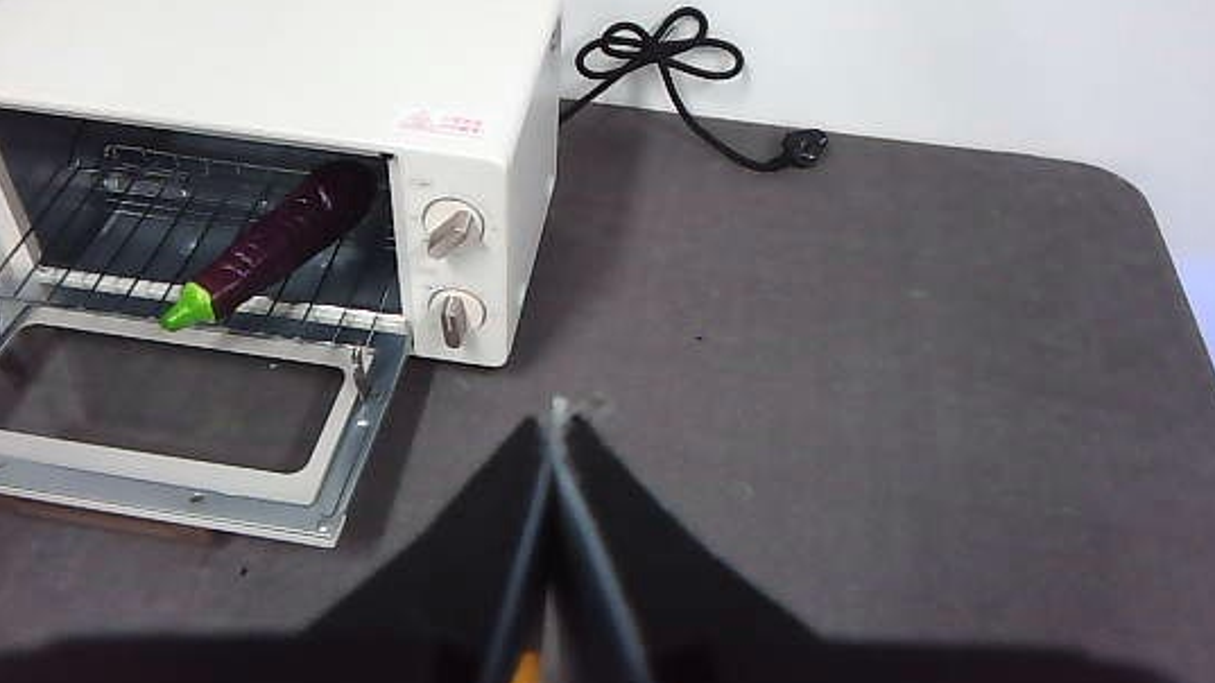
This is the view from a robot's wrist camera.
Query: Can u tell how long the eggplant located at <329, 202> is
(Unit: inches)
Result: 6.0 in.
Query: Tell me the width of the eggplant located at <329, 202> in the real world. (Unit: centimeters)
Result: 3.7 cm.
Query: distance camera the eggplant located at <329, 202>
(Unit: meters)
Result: 0.661 m.
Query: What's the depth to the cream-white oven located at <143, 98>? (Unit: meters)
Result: 0.591 m.
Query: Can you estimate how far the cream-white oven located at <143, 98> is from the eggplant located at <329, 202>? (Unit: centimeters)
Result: 12.8 cm.
